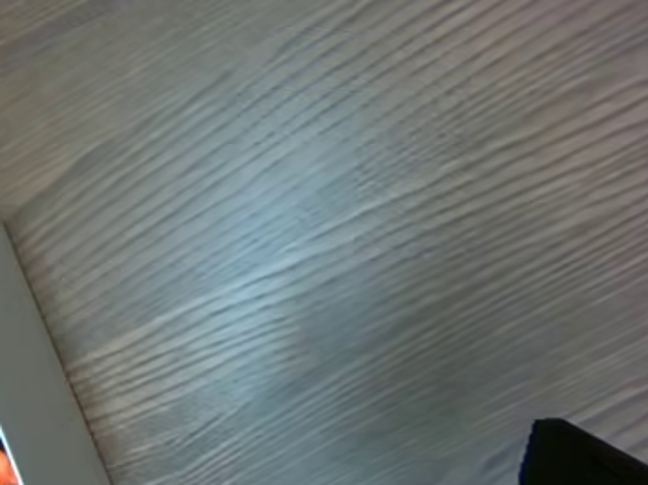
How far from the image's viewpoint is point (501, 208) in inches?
14.76

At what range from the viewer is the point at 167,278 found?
0.374 metres

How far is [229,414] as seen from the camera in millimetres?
369

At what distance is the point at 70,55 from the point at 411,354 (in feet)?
0.978

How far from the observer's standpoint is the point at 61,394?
1.162 ft

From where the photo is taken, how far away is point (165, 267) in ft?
1.228

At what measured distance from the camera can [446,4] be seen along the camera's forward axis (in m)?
0.382

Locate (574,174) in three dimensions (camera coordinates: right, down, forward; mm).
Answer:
(146, -41, 376)

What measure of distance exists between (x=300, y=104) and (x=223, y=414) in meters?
0.203

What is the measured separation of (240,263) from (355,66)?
0.144 meters

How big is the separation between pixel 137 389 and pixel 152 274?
75 mm

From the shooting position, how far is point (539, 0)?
1.251 ft

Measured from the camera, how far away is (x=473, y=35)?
380mm

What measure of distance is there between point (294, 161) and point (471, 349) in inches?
6.16

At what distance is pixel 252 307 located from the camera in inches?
14.67

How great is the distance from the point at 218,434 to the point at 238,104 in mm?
211

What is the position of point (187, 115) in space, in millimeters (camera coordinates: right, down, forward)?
(-90, -83, 379)

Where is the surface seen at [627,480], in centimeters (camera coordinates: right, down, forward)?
(3.6, 2.9, 7.7)
